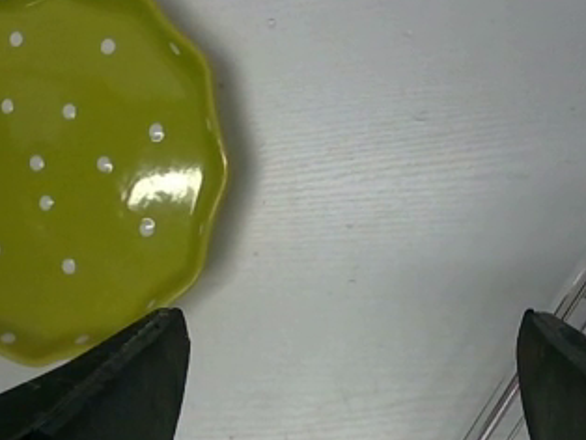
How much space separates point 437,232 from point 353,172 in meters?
0.048

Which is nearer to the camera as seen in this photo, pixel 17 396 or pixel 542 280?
pixel 17 396

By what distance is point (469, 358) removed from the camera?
335 mm

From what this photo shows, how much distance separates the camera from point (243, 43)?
1.169 feet

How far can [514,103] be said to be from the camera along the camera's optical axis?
325 millimetres

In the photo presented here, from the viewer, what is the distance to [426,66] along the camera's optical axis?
1.098ft

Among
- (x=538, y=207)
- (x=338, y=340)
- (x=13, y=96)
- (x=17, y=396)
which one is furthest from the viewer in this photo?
(x=13, y=96)

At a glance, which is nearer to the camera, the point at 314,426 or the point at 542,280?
the point at 542,280

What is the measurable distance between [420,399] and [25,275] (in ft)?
0.680

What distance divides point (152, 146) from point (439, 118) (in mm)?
138

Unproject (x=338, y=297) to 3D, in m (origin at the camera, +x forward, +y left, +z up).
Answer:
(0.350, -0.022, -0.037)

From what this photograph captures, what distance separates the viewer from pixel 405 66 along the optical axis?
337 millimetres

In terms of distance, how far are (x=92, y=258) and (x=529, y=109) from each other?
8.72 inches

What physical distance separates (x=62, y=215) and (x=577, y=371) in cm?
31.4

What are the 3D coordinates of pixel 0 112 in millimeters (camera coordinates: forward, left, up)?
(382, 147, 54)

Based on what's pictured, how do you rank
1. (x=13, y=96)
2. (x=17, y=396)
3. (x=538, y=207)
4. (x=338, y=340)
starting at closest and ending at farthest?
(x=17, y=396) < (x=538, y=207) < (x=338, y=340) < (x=13, y=96)

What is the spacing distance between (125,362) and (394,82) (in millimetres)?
250

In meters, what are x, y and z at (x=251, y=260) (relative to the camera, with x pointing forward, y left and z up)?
(0.360, 0.020, -0.019)

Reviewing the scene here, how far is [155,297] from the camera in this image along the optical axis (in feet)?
1.186

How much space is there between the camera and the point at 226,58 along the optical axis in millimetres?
359

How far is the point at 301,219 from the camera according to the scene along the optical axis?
1.157ft

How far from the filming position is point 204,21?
0.361 meters

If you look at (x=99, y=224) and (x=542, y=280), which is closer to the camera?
(x=542, y=280)
